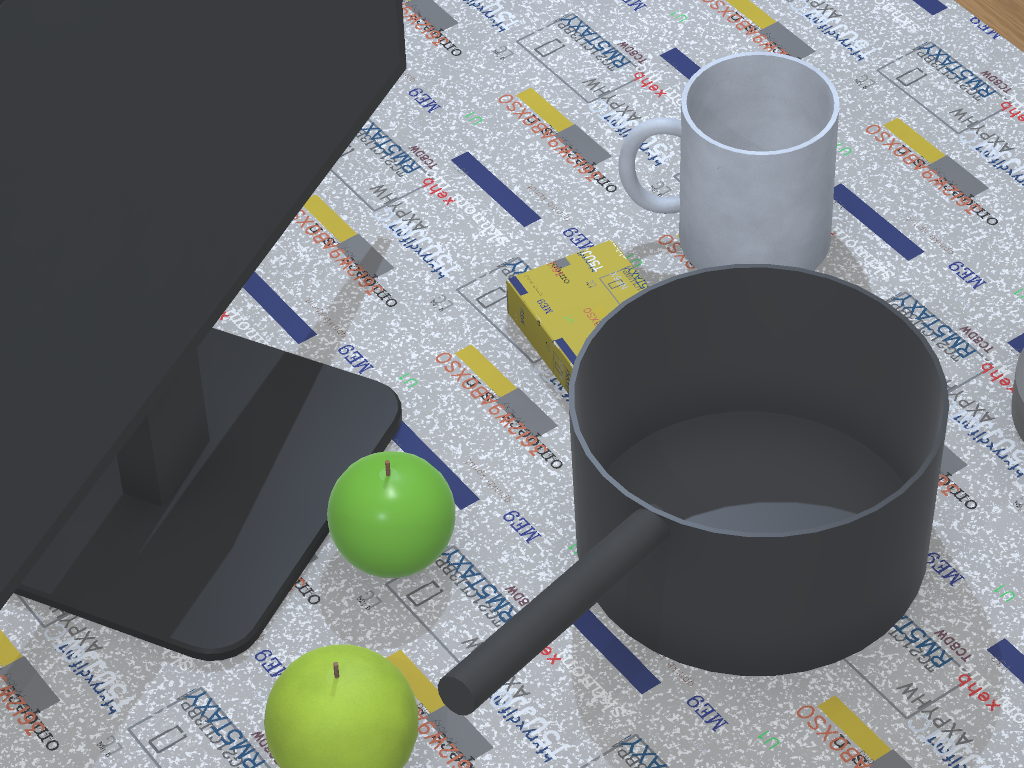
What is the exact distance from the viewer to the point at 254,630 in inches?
66.88

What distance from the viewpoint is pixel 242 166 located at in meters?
1.703

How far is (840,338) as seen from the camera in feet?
5.737

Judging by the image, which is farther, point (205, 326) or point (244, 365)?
point (244, 365)

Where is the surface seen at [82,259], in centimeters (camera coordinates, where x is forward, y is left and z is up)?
(156.1, 21.2, 6.1)

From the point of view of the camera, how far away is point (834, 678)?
5.502ft

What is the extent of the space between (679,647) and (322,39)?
39.0 centimetres

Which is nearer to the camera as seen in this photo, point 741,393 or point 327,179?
point 741,393

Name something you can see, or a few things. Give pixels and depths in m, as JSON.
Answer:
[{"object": "pot", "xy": [741, 450], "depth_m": 1.788}, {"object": "mug", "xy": [745, 185], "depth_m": 1.827}]

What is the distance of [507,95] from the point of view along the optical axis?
6.606 ft

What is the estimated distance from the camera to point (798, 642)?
1.661 metres

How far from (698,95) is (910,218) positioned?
0.522ft

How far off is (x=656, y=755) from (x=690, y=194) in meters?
0.376

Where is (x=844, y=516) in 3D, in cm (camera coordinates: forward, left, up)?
(175.1, -18.4, -7.3)

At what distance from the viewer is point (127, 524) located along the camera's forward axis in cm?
175.3

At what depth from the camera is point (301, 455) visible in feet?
5.860

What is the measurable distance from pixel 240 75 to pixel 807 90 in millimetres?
380

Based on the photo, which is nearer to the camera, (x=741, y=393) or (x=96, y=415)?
(x=96, y=415)
